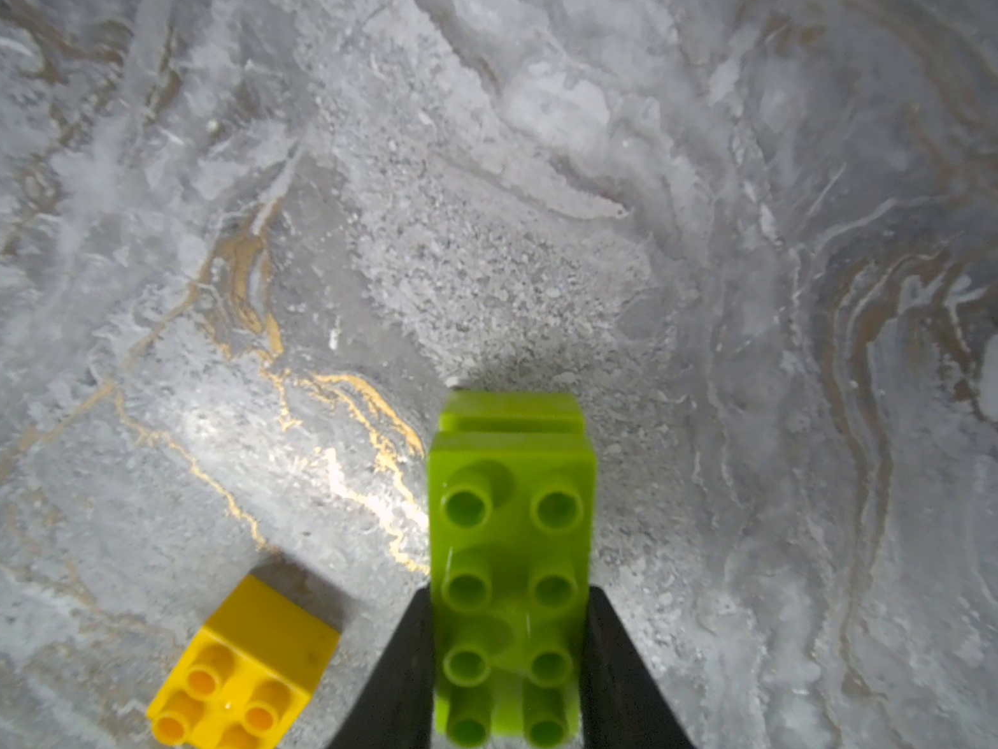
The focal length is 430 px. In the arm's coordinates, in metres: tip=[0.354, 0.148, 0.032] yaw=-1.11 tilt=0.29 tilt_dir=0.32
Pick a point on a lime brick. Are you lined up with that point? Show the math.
Lime brick: pixel (510, 571)
Spot straight below the gripper: (516, 614)
Gap right in the picture ≈ -0.001 m
Gap up in the picture ≈ 0.016 m
Picture right, in the arm's axes = (cos(yaw), sin(yaw)) = (cos(-1.11), sin(-1.11)) = (0.445, -0.896)
Picture up, in the arm's axes = (-sin(yaw), cos(yaw)) = (0.896, 0.445)
Move = gap right × picture right + gap up × picture up = -0.001 × (0.445, -0.896) + 0.016 × (0.896, 0.445) = (0.014, 0.008) m
Target = tip + move = (0.354, 0.148) + (0.014, 0.008) = (0.368, 0.156) m
Length of the move = √(0.014² + 0.008²) = 0.016 m
Lined up (within 0.02 m)? 0.016 < 0.02, so yes
